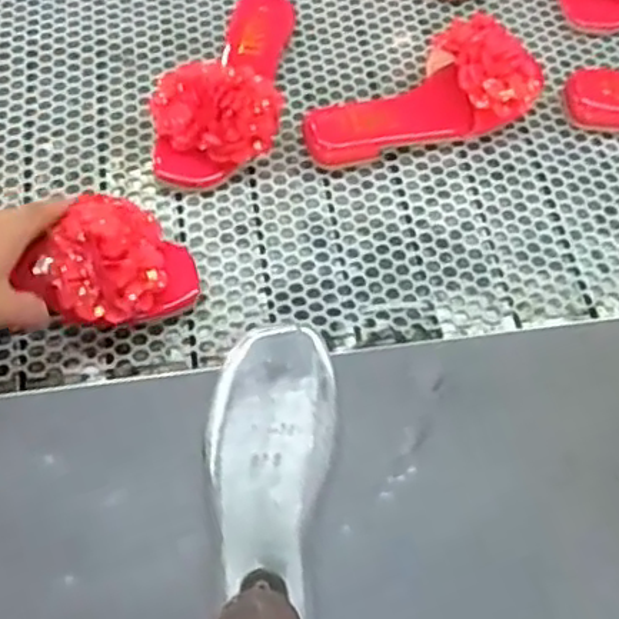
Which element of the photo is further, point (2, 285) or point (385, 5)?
point (385, 5)

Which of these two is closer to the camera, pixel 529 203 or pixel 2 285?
pixel 2 285

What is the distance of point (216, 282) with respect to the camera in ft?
2.207

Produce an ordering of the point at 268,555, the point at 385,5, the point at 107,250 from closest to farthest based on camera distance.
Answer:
the point at 268,555 → the point at 107,250 → the point at 385,5

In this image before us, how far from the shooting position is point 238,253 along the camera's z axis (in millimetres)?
687

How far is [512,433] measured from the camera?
0.564m

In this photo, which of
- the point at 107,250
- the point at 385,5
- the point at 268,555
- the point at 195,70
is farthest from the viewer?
the point at 385,5

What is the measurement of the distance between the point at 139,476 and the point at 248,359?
4.17 inches

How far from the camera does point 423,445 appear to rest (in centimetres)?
56.8

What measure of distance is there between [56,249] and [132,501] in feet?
0.660

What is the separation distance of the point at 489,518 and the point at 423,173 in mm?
320

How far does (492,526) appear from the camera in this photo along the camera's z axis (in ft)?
1.787

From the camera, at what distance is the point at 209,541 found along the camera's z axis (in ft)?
1.742

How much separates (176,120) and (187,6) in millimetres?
201

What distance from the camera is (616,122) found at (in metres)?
0.755

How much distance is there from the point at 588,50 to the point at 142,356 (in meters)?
0.535

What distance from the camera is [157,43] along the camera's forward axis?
0.809 m

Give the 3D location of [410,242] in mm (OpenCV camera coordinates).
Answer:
(86, -57, 696)

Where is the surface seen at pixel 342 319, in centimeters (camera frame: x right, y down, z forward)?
(2.6, 0.8, 65.4)

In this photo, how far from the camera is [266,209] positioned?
2.326 feet

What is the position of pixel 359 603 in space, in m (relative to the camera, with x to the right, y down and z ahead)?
(0.032, 0.188, 0.526)

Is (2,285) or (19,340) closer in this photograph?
(2,285)

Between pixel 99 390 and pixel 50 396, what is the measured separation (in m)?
0.033
